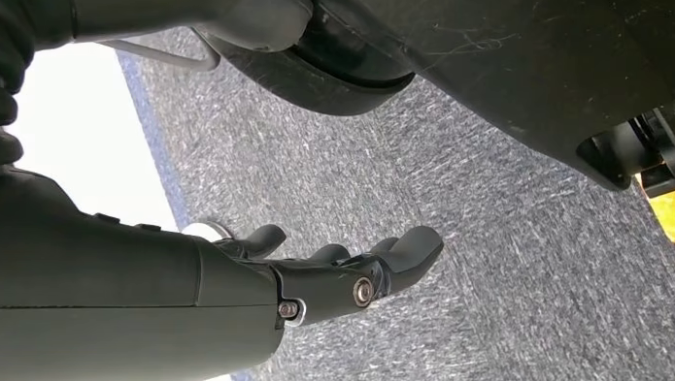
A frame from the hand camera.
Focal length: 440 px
Relative to the camera, the point at (459, 287) sits at a depth of 73.1 centimeters.
Measured point to point, the point at (459, 287) and the point at (670, 239) are 29.5 centimeters apart.
Measured from the camera, the point at (638, 161) is 24.1 centimeters away.
Looking through the camera, the point at (488, 212) is about 68.7 centimeters away.
Behind the point at (634, 235), at a greater camera distance, sits the point at (241, 126), by 47.8 centimeters.
Relative to the camera, the point at (670, 239) sits at a depth of 55.3 centimeters.
In camera coordinates, the point at (479, 209) has a depth of 69.5 centimeters.
